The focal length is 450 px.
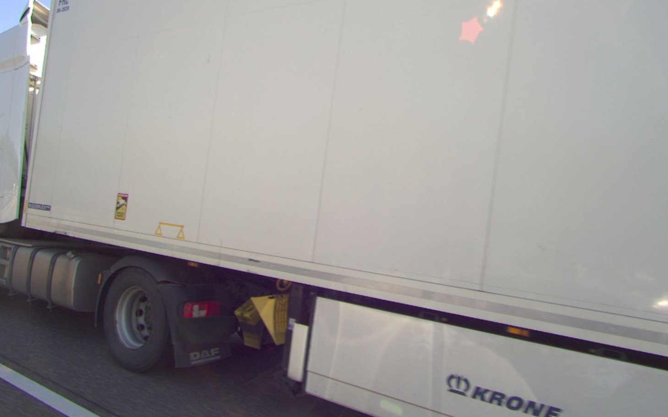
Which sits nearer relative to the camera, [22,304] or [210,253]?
[210,253]

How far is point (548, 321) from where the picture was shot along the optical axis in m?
2.34

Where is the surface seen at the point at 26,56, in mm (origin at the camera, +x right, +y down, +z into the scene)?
(-3844, -1817, 5859)

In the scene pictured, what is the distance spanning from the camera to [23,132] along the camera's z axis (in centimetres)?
571

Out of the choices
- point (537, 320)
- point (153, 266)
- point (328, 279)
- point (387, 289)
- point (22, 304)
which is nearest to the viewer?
point (537, 320)

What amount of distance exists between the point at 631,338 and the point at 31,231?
598 centimetres

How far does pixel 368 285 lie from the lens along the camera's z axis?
296 cm

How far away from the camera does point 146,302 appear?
4571mm

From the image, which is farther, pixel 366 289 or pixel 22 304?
pixel 22 304

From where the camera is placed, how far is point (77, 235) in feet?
15.8

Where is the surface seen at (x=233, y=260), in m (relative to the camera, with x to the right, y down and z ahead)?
(-0.80, 0.40, 3.62)

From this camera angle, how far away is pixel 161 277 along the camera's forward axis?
466 centimetres

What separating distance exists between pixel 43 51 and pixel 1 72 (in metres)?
1.19

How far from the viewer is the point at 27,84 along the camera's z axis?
5.84 m

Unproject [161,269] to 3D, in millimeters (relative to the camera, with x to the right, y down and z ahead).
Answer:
(-1683, 575, 4419)

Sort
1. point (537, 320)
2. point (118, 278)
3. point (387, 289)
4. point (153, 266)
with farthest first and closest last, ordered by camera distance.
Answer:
1. point (153, 266)
2. point (118, 278)
3. point (387, 289)
4. point (537, 320)

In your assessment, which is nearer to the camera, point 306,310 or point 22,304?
point 306,310

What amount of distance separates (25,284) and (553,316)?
5.81 meters

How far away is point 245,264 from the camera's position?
3.54m

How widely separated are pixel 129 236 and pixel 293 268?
6.49 ft

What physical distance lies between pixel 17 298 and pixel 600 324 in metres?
6.14

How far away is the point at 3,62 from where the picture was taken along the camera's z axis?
6.31 metres

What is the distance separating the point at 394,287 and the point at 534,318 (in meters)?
0.85
